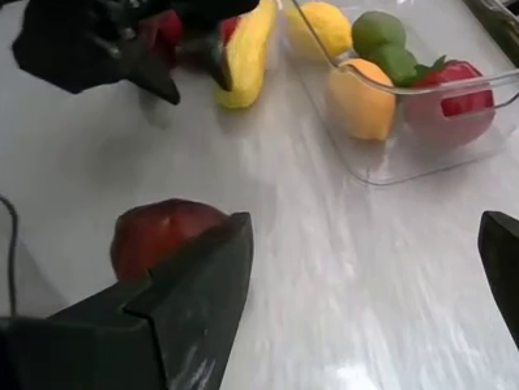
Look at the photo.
<question>To approach the green round fruit seen at column 378, row 29 from its side facing away from the gripper, should you come in from the right or left, in the camera's view?</question>
<answer>Right</answer>
<question>From the camera's perspective, if the gripper moves sideways to knock the red tomato-like fruit seen at column 450, row 116 aside, is the gripper side closest to the red tomato-like fruit seen at column 450, row 116 its right or left?</question>
<answer>Right</answer>
<question>Treated as a south-up map, would the red tomato-like fruit seen at column 450, row 116 lie to the north of the green round fruit seen at column 378, row 29?</question>
<answer>Yes</answer>
<question>Measuring sideways from the red tomato-like fruit seen at column 450, row 116, which edge of the frame, left or right, could a ruler reach in the shortest distance?</question>
<answer>Right</answer>
